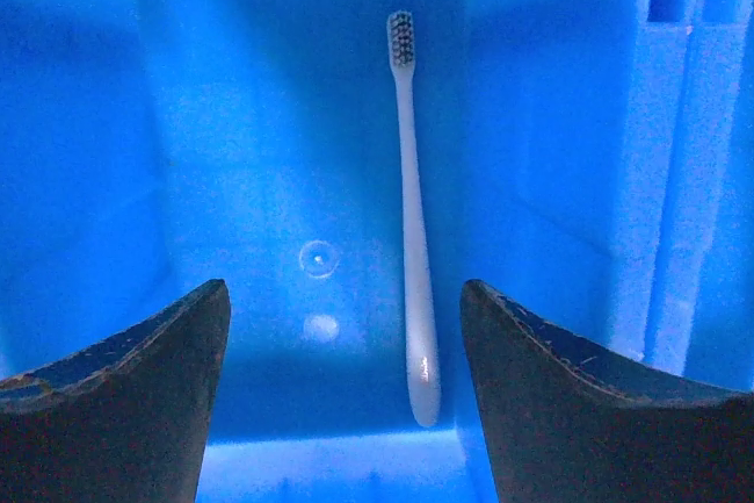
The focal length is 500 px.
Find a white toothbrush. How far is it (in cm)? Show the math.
Location: (421, 329)
Endpoints: (400, 11), (426, 425)
Size in the image = √((426 − 400)² + (425 − 11)²) = 415 px
Actual size ≈ 18.5 cm
Depth = focal length × actual size / size in the image = 500 × 18.5 / 415 = 22.3 cm
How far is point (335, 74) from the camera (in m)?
0.199
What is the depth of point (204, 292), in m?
0.131
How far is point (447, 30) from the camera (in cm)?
19.6
